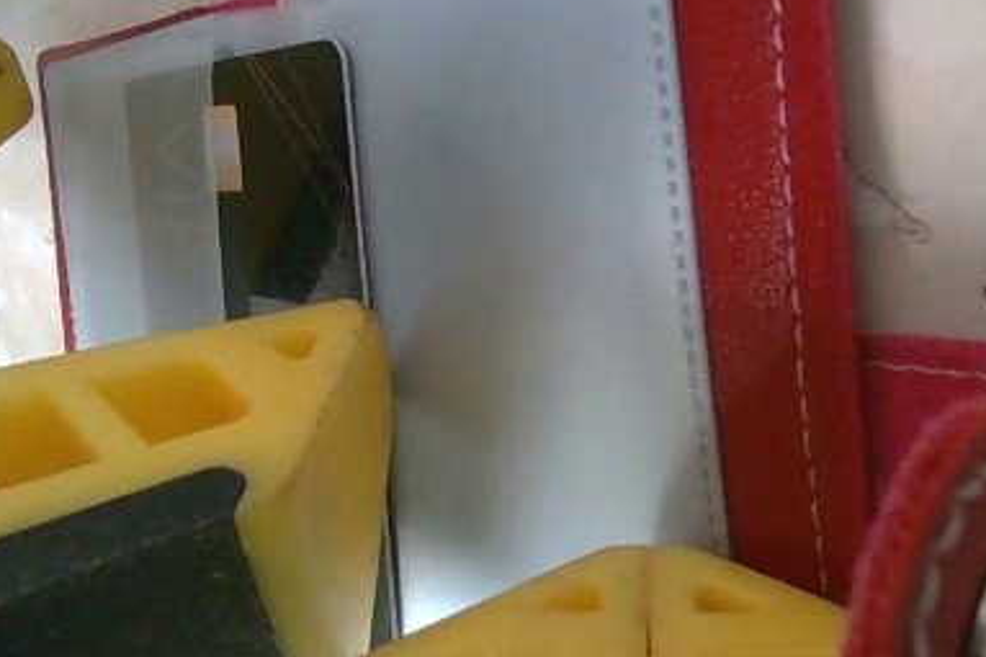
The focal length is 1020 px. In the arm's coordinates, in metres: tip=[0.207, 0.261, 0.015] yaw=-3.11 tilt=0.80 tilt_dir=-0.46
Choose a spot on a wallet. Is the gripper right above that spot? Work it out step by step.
Wallet: at (598, 168)
Spot straight below the gripper: (695, 577)
Error right in the picture ≈ -0.007 m
Error up in the picture ≈ 0.039 m
Picture right, in the arm's axes = (cos(yaw), sin(yaw)) = (cos(-3.11), sin(-3.11)) = (-1.000, -0.032)
Picture up, in the arm's axes = (-sin(yaw), cos(yaw)) = (0.032, -1.000)
Move = error right * picture right + error up * picture up = -0.007 * (-1.000, -0.032) + 0.039 * (0.032, -1.000) = (0.008, -0.039) m
Goal = tip + move = (0.207, 0.261) + (0.008, -0.039) = (0.215, 0.222) m
Length of the move = sqrt(0.008^2 + (-0.039)^2) = 0.040 m
Lined up (within 0.02 m)? 0.040 >= 0.02, so no
